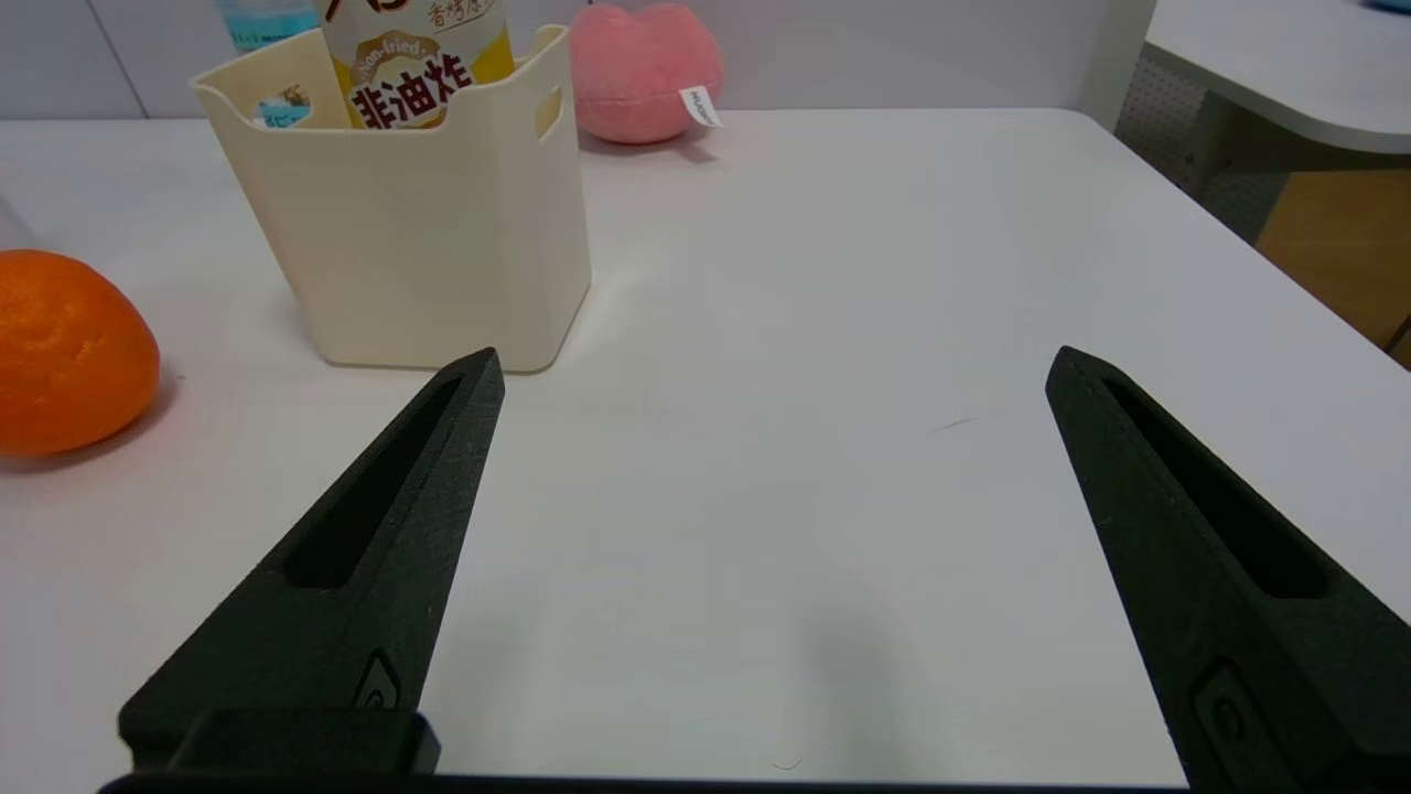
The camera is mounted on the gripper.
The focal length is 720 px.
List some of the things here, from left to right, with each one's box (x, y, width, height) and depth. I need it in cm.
- orange fruit: [0, 249, 159, 209]; 25.5 cm
- beige plastic basket: [192, 25, 399, 347]; 27.6 cm
- yellow snack package: [320, 0, 194, 129]; 23.8 cm
- pink plush toy: [569, 3, 154, 141]; 48.3 cm

